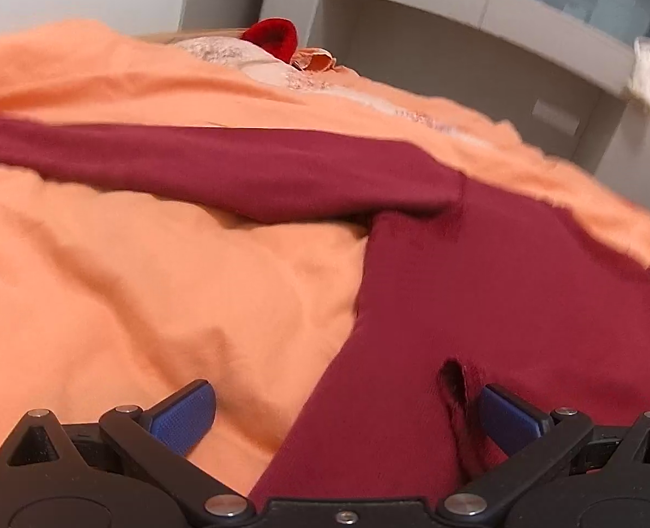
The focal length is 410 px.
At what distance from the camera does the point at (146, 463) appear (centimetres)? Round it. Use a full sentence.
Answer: The point at (146, 463) sits 7 centimetres from the camera.
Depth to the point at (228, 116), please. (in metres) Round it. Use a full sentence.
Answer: In camera coordinates, the point at (228, 116) has a depth of 0.39 metres.
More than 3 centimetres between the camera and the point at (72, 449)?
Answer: yes
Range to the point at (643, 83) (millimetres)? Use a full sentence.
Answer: From the viewpoint of this photo, the point at (643, 83) is 1079 millimetres away.
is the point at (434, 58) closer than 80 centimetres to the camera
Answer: no
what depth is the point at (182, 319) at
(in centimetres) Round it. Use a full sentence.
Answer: The camera sees the point at (182, 319) at a depth of 18 centimetres.
